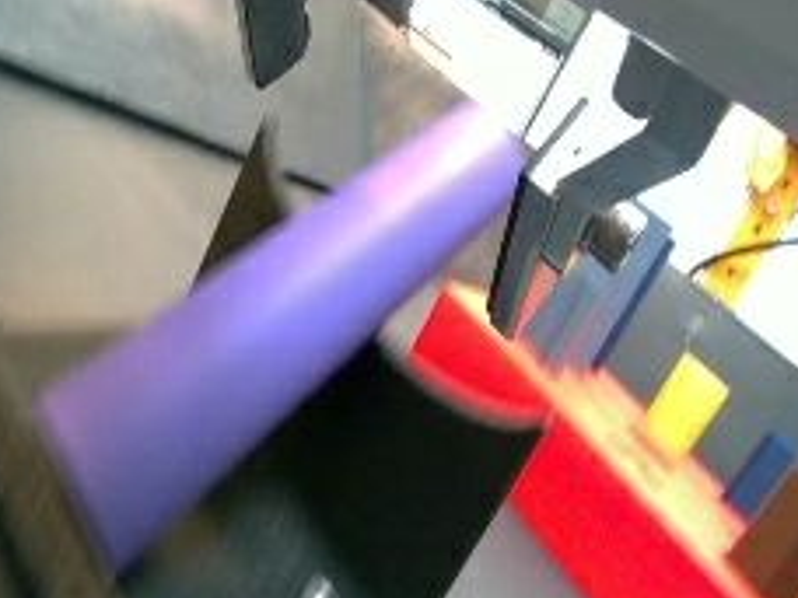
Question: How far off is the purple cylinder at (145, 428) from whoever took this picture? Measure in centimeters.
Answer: Depth: 11 centimeters.

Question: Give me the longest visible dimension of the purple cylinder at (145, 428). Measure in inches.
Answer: It's about 6 inches long.

